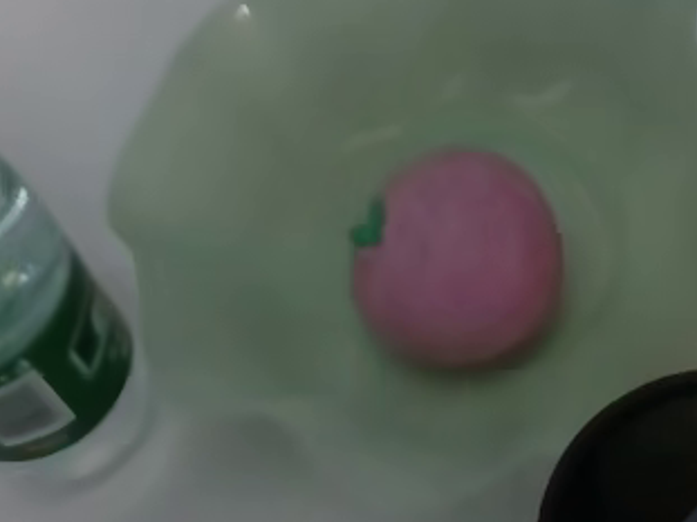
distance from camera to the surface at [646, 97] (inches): 17.5
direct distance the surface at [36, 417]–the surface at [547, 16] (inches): 8.2
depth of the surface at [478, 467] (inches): 16.2
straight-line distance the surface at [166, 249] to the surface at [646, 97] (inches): 6.5
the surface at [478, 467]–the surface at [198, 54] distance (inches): 6.3
